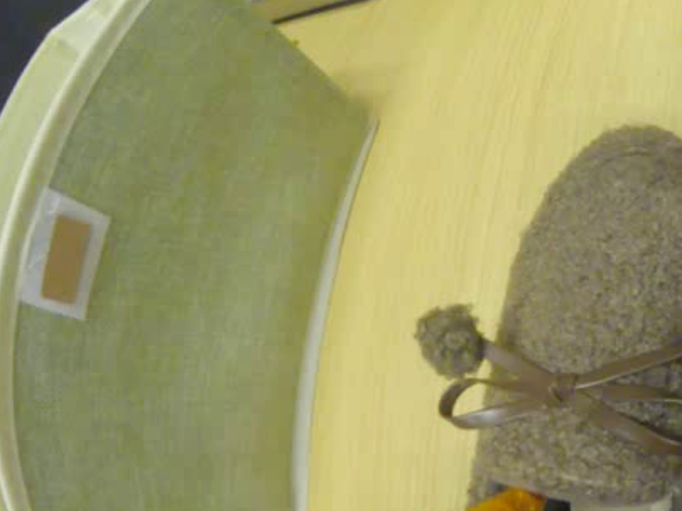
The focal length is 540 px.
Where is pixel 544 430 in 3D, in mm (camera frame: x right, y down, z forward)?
(48, 52, 126)

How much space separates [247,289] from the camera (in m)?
0.26

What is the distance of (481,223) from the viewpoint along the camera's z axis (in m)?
0.25

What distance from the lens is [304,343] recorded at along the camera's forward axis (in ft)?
0.97

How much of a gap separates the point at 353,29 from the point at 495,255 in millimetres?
246

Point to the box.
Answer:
(166, 268)

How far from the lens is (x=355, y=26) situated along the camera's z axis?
1.242 ft

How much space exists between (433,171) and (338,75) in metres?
0.14

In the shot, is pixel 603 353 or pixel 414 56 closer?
pixel 603 353

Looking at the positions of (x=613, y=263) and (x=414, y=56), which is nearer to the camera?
(x=613, y=263)

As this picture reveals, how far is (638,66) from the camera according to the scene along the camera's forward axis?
0.22 metres

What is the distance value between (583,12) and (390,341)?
224mm

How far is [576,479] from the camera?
0.11 metres

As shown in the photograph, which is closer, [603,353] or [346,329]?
[603,353]

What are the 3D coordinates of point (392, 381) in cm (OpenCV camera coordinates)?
(2.2, 6.8, 25.8)

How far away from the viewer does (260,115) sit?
0.25 metres

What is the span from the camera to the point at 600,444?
0.380ft

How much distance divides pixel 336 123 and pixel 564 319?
0.651 feet
